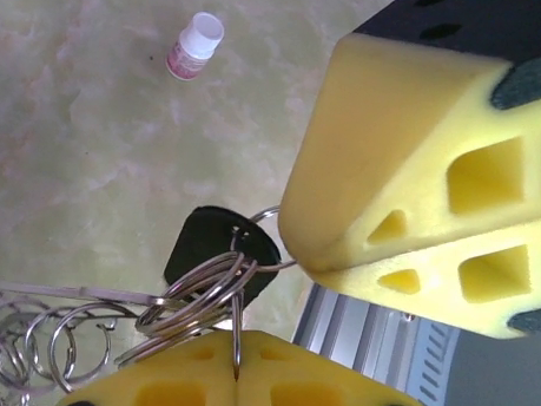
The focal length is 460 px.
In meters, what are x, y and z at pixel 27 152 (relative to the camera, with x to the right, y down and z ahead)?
(-0.150, -0.031, 0.273)

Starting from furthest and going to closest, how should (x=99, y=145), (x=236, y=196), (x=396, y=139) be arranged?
1. (x=236, y=196)
2. (x=99, y=145)
3. (x=396, y=139)

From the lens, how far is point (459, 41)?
0.216ft

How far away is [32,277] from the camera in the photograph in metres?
0.250

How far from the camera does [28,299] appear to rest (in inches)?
9.43

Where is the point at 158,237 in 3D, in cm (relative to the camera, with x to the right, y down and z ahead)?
(-7.4, 2.3, 30.1)

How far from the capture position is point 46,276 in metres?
0.255

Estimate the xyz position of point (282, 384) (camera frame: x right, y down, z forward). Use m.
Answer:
(0.002, 0.028, 0.073)

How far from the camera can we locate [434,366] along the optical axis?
1.295 ft

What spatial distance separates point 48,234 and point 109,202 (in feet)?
0.140

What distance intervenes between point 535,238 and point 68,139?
0.282 m

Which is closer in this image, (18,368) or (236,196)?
(18,368)

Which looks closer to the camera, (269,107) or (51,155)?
(51,155)

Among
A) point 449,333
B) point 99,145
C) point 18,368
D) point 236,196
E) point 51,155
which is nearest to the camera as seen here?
point 18,368

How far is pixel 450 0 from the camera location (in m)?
0.080

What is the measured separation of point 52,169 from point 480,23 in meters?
0.268

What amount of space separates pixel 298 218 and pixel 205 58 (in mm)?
290

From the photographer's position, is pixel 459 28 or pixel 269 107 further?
pixel 269 107

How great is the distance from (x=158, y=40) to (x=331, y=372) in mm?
342

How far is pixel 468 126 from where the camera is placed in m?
0.061

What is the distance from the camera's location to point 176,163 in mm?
329

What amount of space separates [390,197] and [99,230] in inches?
9.80

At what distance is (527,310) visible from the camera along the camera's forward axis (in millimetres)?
80
